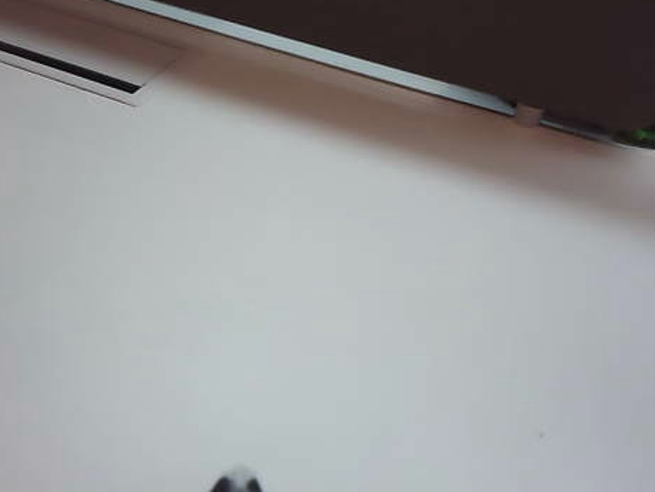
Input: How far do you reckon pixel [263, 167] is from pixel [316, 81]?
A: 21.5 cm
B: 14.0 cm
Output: B
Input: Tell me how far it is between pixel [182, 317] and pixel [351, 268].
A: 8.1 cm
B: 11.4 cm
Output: B
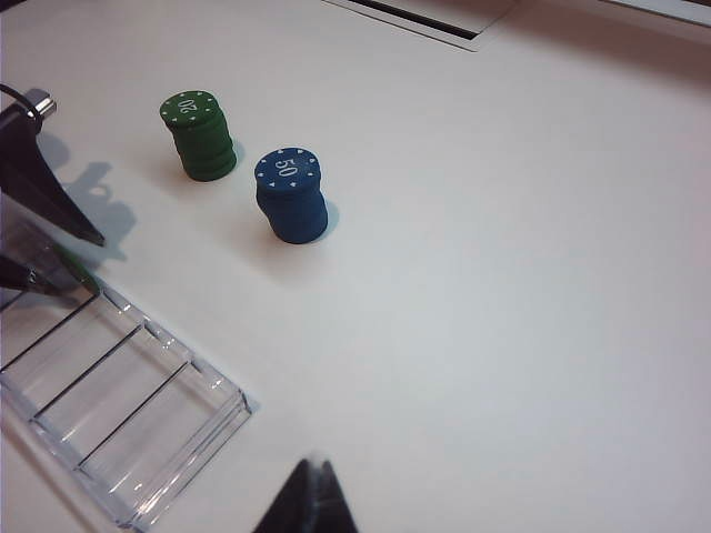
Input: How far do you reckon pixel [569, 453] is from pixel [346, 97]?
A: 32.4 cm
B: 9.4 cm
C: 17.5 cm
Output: A
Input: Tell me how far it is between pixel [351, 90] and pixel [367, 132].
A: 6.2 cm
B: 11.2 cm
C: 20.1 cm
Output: A
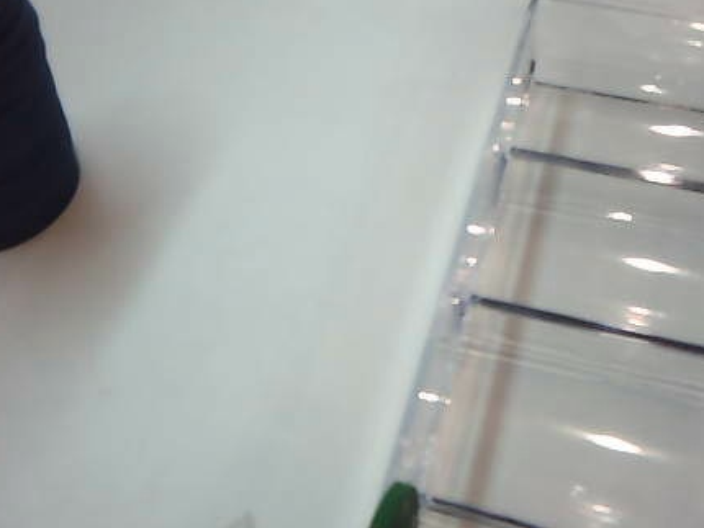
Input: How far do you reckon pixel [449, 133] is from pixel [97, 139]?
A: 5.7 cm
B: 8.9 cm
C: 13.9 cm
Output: B
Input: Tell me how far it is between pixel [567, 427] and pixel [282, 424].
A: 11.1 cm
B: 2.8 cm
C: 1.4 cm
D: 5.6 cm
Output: D
